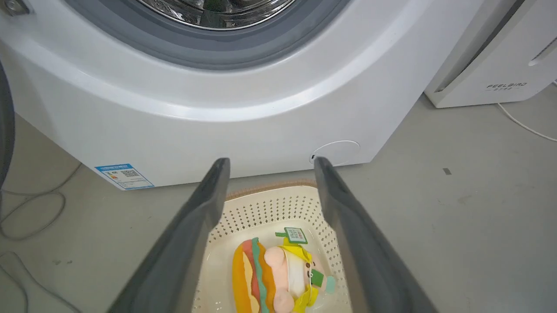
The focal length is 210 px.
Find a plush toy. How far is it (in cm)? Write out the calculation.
Pixel: (279, 278)
Endpoints: (232, 275), (324, 275)
Apparent size = 324 - 232 = 92 px
True size ≈ 15.9 cm
Depth = focal length · true size / apparent size = 210 · 15.9 / 92 = 36.3 cm
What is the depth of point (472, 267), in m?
0.421
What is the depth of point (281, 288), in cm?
33.8
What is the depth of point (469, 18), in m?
0.247
